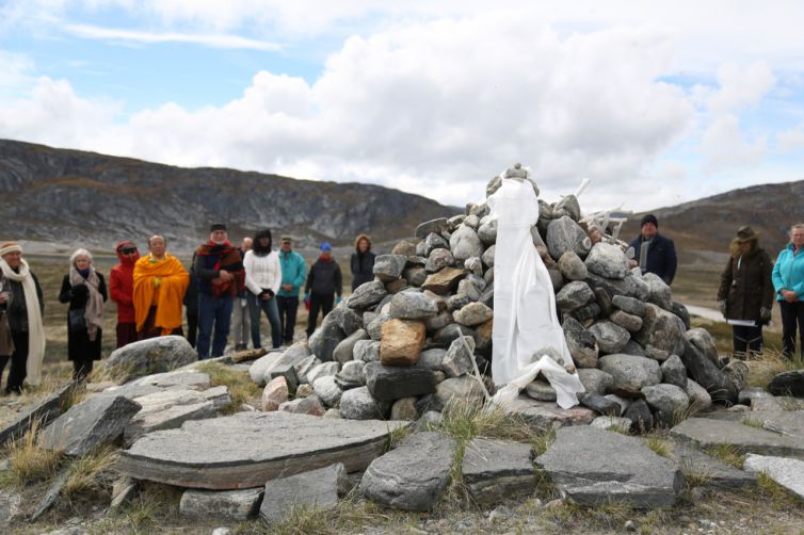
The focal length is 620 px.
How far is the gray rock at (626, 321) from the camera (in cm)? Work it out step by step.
Opposite edges: (609, 315), (642, 326)
True span ≈ 36.1 cm
Span in the image = √((642 - 609)² + (326 - 315)²) = 35 px
Distance = focal length · true span / span in the image = 620 · 36.1 / 35 = 639.5 cm
